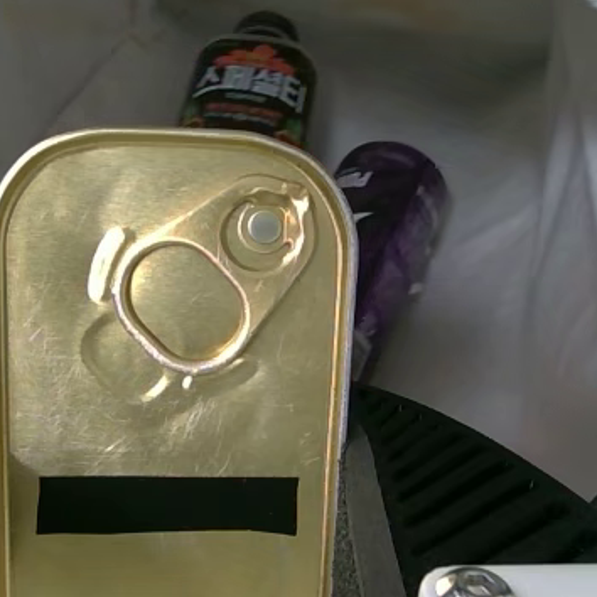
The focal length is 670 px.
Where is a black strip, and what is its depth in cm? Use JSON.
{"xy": [171, 506], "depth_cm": 10.0}
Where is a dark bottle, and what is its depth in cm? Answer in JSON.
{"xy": [253, 90], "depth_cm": 31.3}
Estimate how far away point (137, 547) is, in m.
0.101
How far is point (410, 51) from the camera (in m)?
0.404
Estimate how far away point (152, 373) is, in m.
0.098
